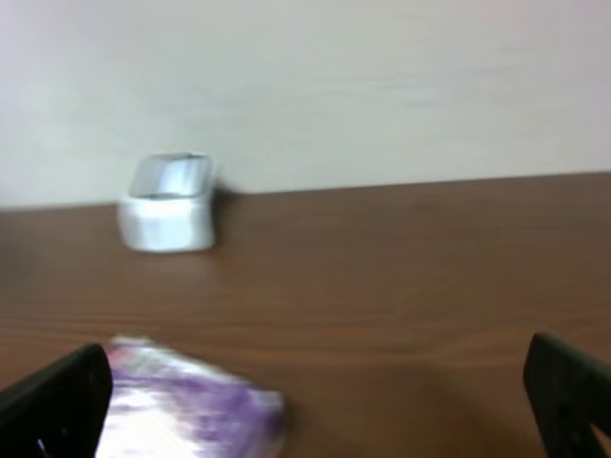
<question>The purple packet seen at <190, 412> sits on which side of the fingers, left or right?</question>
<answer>left</answer>
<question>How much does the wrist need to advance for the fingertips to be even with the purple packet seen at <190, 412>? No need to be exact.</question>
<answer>about 4 inches</answer>
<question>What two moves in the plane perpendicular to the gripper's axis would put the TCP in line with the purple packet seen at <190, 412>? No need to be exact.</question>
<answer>3 inches to the left; 5 inches down</answer>
